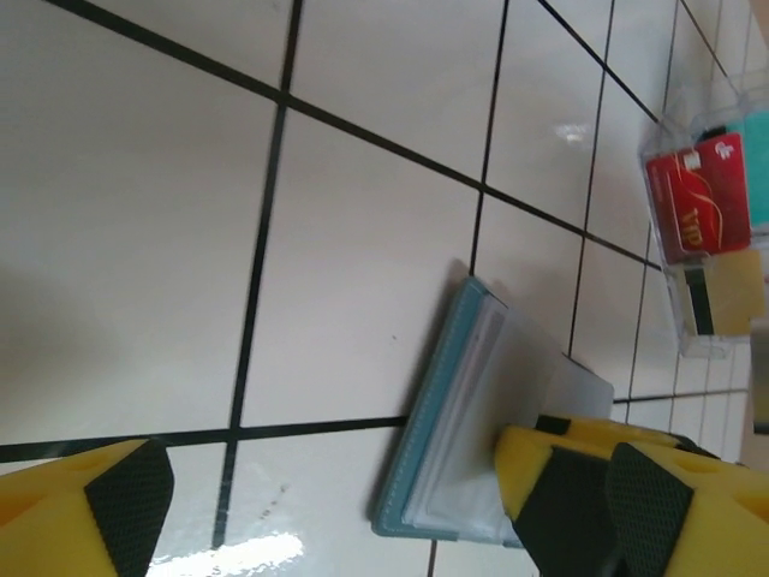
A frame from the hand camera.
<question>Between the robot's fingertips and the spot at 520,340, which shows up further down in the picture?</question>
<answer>The robot's fingertips</answer>
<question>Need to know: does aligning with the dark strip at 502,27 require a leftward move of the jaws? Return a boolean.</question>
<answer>False</answer>
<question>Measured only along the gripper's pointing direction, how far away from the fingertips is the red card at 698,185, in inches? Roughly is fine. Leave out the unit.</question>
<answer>10</answer>
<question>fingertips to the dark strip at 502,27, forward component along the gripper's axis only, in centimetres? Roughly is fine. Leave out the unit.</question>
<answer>17</answer>
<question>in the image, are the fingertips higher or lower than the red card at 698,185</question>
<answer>Lower</answer>
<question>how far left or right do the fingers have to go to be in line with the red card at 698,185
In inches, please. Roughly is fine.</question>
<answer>8 to the right</answer>
